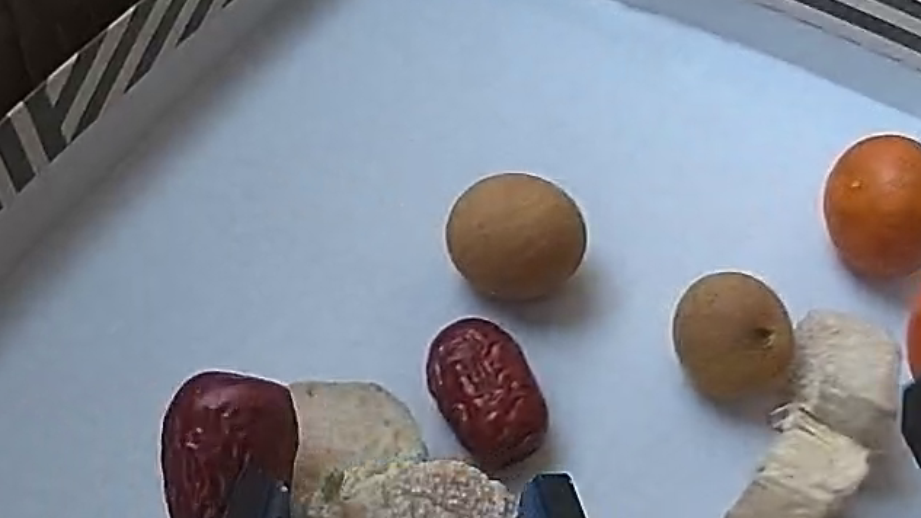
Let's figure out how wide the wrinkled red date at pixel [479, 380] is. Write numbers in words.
two centimetres
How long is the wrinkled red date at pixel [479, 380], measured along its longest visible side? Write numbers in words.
three centimetres
